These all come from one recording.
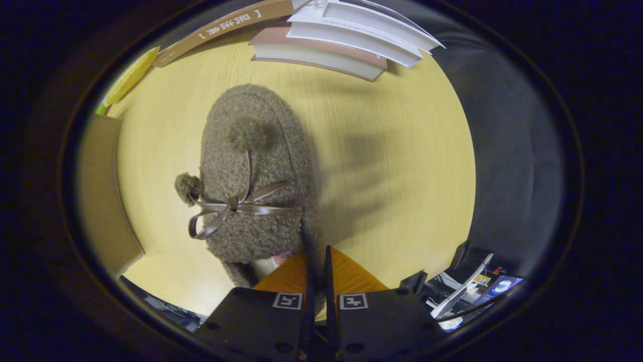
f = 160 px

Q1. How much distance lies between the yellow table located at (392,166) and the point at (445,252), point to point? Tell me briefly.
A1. approx 22.2 cm

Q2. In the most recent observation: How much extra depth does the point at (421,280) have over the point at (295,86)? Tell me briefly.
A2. By about 6.1 cm.

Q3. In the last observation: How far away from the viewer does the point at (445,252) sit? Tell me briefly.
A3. That's 22.0 cm.

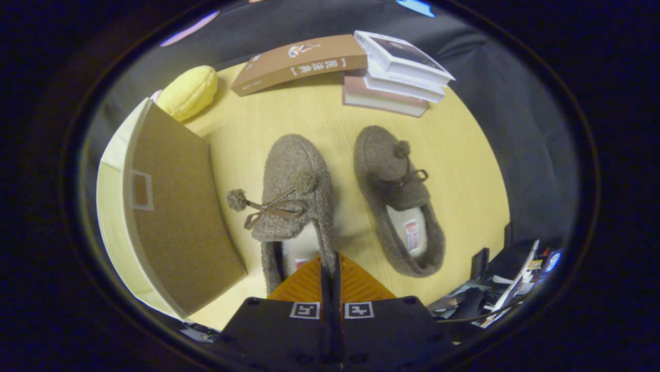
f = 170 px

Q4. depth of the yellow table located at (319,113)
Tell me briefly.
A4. Maybe 26.9 cm.

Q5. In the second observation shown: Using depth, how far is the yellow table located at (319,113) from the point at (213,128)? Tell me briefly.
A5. 21.0 cm

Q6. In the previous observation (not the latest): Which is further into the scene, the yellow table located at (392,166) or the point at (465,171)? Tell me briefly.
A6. The point at (465,171) sits farther back.

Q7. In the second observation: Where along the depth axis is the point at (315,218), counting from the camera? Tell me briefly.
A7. I'd estimate 13.7 cm.

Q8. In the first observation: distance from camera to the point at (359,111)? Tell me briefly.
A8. It's 16.7 cm away.

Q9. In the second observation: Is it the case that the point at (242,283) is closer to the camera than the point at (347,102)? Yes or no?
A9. Yes

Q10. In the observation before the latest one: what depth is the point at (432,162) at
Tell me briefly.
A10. Around 19.1 cm.

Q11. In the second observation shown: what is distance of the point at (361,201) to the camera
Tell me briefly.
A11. Maybe 24.1 cm.

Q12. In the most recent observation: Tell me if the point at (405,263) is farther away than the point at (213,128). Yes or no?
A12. No

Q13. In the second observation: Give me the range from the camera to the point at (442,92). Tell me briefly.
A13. 22.2 cm from the camera.

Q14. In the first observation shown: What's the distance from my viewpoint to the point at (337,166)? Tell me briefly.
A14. Roughly 16.8 cm from the viewpoint.

